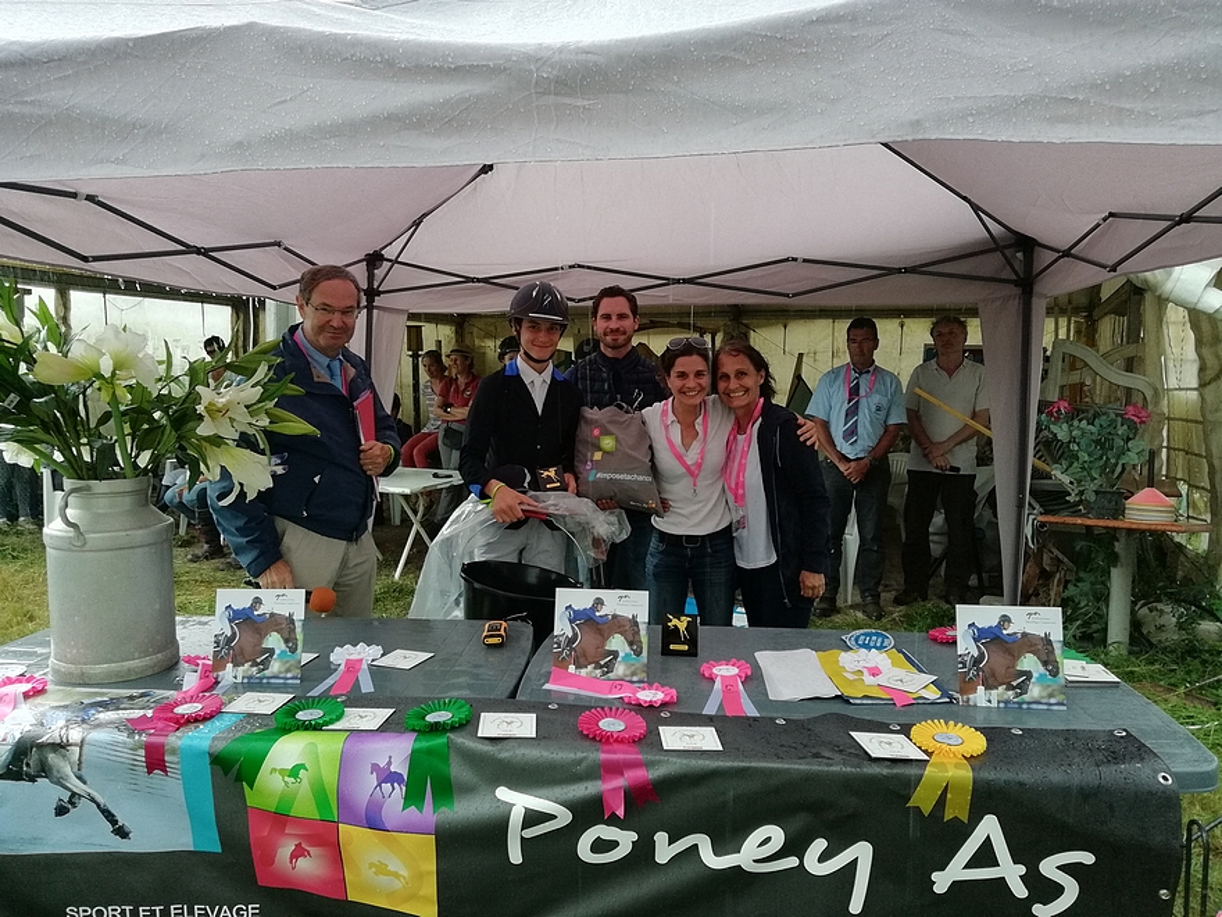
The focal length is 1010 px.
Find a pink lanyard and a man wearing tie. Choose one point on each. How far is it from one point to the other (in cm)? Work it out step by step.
Pink lanyard: at (742, 464), depth ≈ 311.2 cm
Man wearing tie: at (320, 464), depth ≈ 292.5 cm
Gap across the image ≈ 125.2 cm
Depth gap = 311.2 - 292.5 = 18.7 cm
Distance = sqrt(gap across the image^2 + depth gap^2) = sqrt(125.2^2 + 18.7^2) = 126.6 cm
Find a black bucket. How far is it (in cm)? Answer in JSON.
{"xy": [513, 593], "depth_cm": 270.6}
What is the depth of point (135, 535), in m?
2.146
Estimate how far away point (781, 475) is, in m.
3.130
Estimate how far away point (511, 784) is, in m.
1.911
